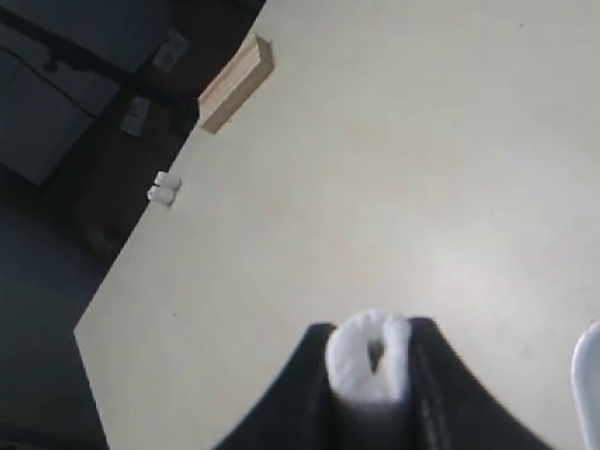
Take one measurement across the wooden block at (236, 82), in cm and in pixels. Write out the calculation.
Physical size ≈ 12.5 cm
Opposite edges: (201, 128), (268, 42)
Apparent size = √((268 − 201)² + (128 − 42)²) = 109 px
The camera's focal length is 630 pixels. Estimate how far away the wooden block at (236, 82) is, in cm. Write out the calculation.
Depth = focal length × physical size ÷ apparent size = 630 × 12.5 ÷ 109 = 72.2 cm
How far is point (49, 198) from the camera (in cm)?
177.6
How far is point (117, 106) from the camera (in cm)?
171.1
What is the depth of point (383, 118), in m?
0.50
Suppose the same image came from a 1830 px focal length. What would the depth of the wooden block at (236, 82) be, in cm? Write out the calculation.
Depth = focal length × physical size ÷ apparent size = 1830 × 12.5 ÷ 109 = 209.9 cm
